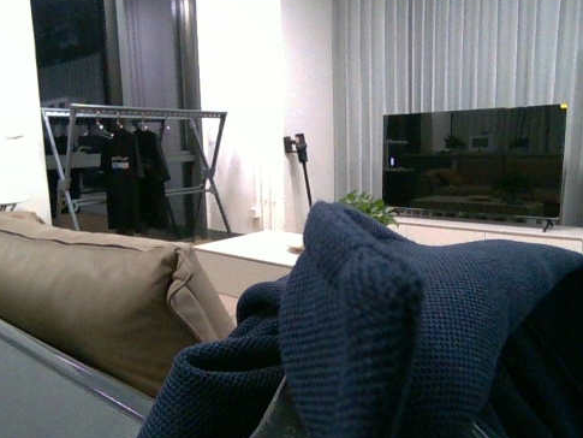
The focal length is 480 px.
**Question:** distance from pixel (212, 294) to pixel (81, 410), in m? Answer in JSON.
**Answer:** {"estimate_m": 0.285}

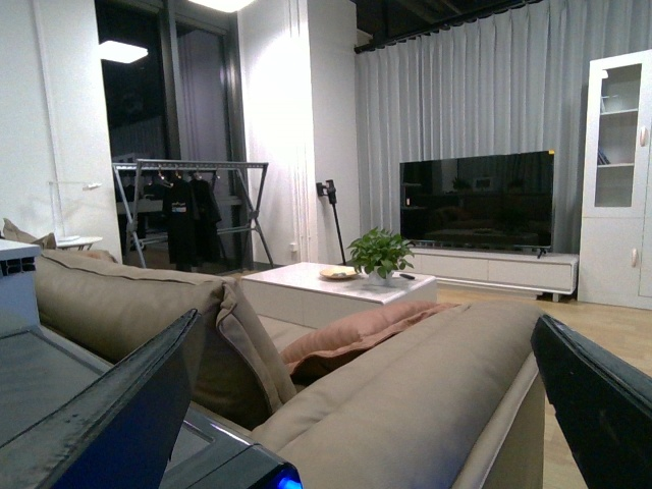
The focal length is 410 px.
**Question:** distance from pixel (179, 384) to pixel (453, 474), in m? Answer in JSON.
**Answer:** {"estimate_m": 0.504}

